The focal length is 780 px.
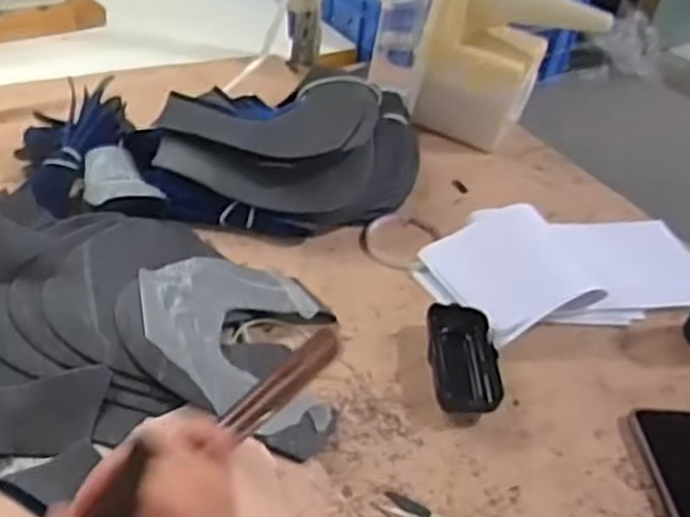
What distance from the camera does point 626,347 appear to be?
2.438 ft

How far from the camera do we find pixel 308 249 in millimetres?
775

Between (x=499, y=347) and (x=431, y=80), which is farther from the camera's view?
(x=431, y=80)

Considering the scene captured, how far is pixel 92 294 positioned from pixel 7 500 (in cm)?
17.3

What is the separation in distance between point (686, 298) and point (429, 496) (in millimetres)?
343

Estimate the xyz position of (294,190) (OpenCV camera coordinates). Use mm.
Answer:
(-52, -69, 773)

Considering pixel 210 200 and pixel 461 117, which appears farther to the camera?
pixel 461 117

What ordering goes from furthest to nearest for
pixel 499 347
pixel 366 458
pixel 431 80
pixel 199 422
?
pixel 431 80
pixel 499 347
pixel 366 458
pixel 199 422

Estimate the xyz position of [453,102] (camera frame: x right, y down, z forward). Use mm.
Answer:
(121, -182, 921)

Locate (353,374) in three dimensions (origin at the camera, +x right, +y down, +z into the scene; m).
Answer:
(0.004, 0.096, 0.663)

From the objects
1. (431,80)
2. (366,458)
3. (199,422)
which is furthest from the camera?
(431,80)

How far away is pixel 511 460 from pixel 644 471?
0.10 m

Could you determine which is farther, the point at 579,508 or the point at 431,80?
the point at 431,80

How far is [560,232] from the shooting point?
2.643 ft

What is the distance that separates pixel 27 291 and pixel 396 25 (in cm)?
59.0

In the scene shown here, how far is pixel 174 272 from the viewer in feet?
2.14

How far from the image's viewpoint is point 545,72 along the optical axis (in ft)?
4.33

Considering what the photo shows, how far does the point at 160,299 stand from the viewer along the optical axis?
2.043 feet

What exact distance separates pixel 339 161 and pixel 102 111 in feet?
0.82

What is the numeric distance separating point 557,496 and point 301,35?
2.120 feet

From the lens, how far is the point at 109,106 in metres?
0.79

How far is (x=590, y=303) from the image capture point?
753mm

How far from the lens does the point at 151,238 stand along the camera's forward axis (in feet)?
2.22
